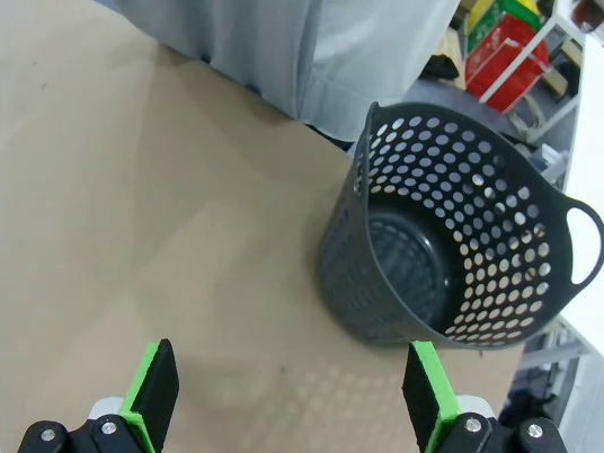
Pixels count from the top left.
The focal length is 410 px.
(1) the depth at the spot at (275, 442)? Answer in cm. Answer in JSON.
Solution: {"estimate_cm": 41.4}
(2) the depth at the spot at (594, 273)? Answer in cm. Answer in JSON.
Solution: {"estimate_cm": 31.3}
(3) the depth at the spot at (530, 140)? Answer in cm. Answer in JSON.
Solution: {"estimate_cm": 211.4}
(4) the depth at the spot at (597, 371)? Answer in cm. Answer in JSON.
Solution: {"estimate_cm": 143.3}
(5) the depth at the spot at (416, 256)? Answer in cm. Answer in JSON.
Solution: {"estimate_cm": 54.4}
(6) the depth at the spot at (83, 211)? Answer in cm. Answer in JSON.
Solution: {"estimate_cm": 45.9}
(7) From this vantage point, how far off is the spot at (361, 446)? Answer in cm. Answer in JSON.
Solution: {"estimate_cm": 43.3}
